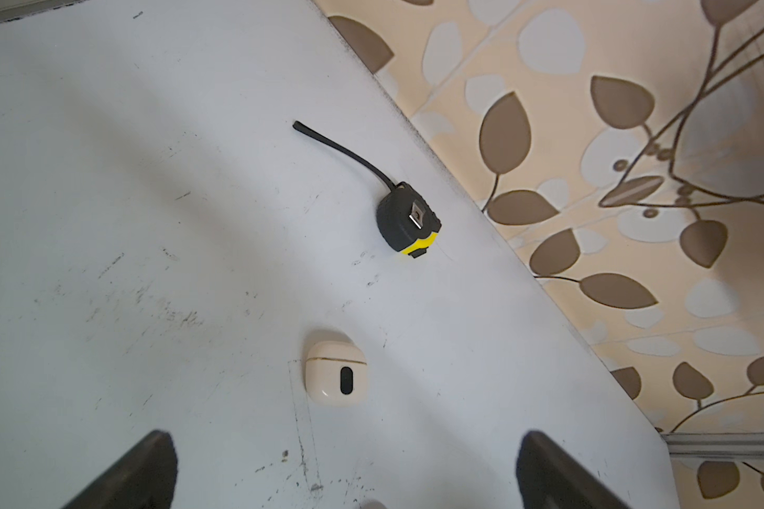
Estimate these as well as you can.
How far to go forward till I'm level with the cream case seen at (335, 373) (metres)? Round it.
0.14 m
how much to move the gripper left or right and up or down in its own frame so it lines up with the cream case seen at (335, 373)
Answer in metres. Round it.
0.01 m left and 0.11 m down
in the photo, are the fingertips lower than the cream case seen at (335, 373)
yes
